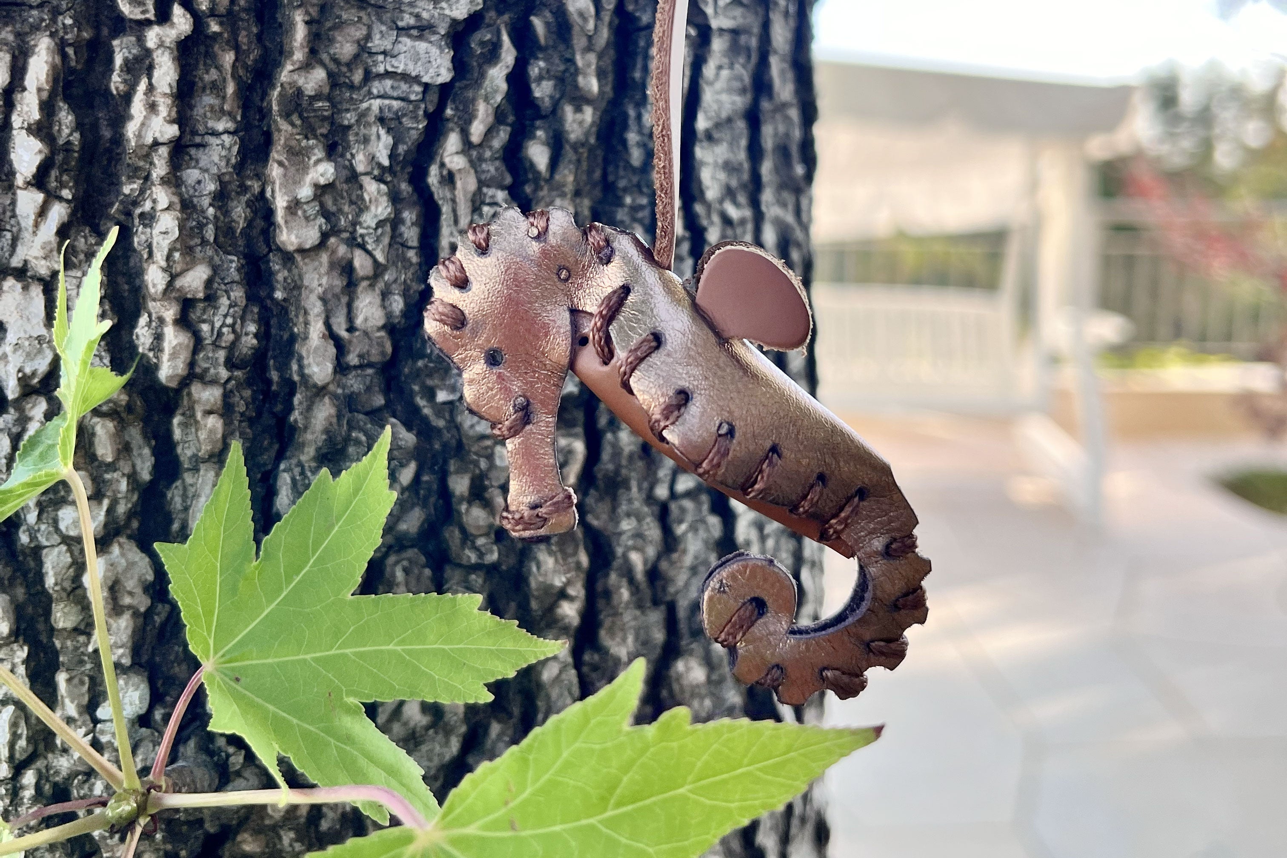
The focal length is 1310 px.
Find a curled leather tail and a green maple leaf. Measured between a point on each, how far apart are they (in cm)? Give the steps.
Curled leather tail: pixel (812, 647), depth: about 21.6 cm
Green maple leaf: pixel (327, 630), depth: about 21.3 cm
Difference in the image plane: about 7.9 cm
Depth difference = 21.6 - 21.3 = 0.3 cm
Distance = sqrt(difference in the image plane^2 + depth difference^2) = sqrt(7.9^2 + 0.3^2) = 7.9 cm
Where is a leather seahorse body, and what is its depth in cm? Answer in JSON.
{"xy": [677, 417], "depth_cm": 20.1}
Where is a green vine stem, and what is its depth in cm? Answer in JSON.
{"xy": [101, 630], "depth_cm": 20.8}
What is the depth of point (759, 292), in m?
0.203
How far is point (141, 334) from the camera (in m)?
0.246
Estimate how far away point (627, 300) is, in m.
0.206
